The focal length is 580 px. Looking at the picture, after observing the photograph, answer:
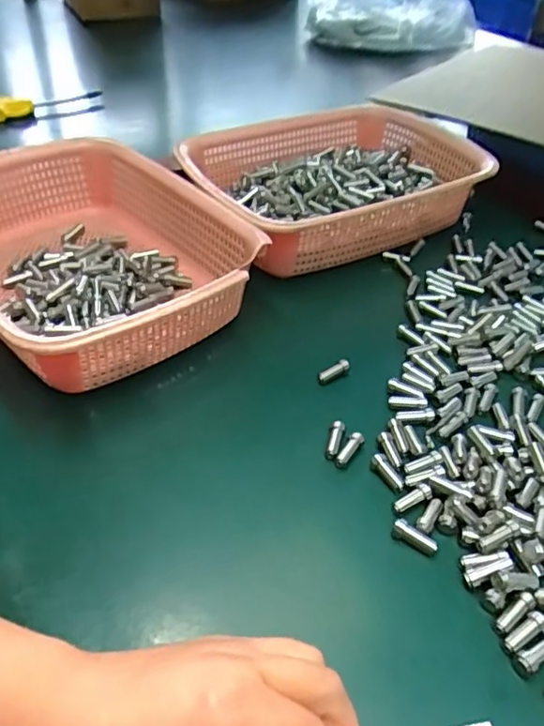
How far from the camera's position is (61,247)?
55.2 cm

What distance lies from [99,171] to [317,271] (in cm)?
24.5

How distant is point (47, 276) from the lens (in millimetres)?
523

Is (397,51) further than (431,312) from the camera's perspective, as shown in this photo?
Yes

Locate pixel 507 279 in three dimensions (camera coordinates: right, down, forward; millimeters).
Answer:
(218, -77, 536)

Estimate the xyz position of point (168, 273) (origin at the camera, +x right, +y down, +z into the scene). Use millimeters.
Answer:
(-92, -80, 516)

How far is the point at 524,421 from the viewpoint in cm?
40.7

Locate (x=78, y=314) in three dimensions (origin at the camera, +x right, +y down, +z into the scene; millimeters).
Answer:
(-152, -38, 455)

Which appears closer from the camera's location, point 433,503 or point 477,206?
point 433,503

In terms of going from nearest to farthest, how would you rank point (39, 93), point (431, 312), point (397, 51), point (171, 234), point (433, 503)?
1. point (433, 503)
2. point (431, 312)
3. point (171, 234)
4. point (397, 51)
5. point (39, 93)

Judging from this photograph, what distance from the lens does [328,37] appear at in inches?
40.40

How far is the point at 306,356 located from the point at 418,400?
3.64 inches

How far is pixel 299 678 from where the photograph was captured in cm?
24.1

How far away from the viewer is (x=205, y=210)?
1.688ft

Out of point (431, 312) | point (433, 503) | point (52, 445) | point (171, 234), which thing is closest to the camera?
point (433, 503)

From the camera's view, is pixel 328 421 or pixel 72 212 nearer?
pixel 328 421

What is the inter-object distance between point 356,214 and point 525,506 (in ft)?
0.902

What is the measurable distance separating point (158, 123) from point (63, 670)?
40.06 inches

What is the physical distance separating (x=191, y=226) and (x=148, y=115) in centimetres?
61.1

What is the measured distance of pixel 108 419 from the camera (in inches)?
16.18

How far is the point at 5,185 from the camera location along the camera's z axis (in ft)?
1.840

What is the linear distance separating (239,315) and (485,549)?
0.867 ft

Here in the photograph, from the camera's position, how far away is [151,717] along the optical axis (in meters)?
0.215
